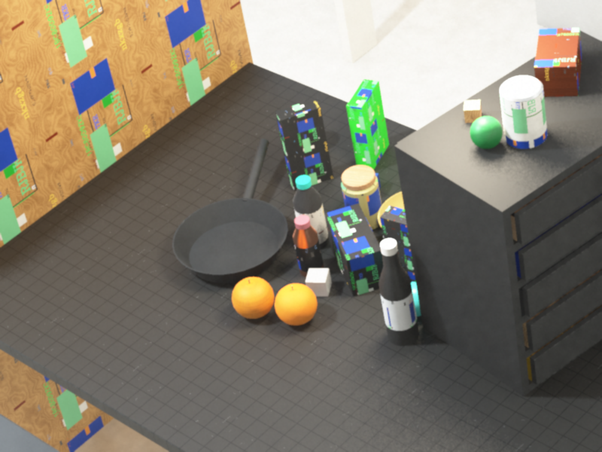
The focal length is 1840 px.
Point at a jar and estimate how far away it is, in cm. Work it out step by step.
Position in the image: (362, 191)
Opposite edges: (343, 200), (379, 195)
Span in pixels = √((379 − 343)² + (200 − 195)²) = 36 px
Real span ≈ 7.3 cm
Distance = focal length × real span / span in pixels = 1840 × 7.3 / 36 = 373.1 cm
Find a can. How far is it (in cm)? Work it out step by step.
Position in the image: (523, 112)
Opposite edges: (519, 76), (527, 148)
Span in pixels = √((527 − 519)² + (148 − 76)²) = 72 px
Real span ≈ 12.5 cm
Distance = focal length × real span / span in pixels = 1840 × 12.5 / 72 = 319.4 cm
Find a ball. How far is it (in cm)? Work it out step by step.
Position in the image: (486, 132)
Opposite edges: (471, 125), (500, 139)
Span in pixels = √((500 − 471)² + (139 − 125)²) = 32 px
Real span ≈ 5.6 cm
Distance = focal length × real span / span in pixels = 1840 × 5.6 / 32 = 322.0 cm
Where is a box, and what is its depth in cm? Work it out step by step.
Position in the image: (305, 142)
Opposite edges: (283, 149), (326, 140)
Span in pixels = √((326 − 283)² + (149 − 140)²) = 44 px
Real span ≈ 9.4 cm
Distance = focal length × real span / span in pixels = 1840 × 9.4 / 44 = 393.1 cm
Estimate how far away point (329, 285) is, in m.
3.642
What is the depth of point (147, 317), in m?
3.673
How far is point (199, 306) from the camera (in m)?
3.673
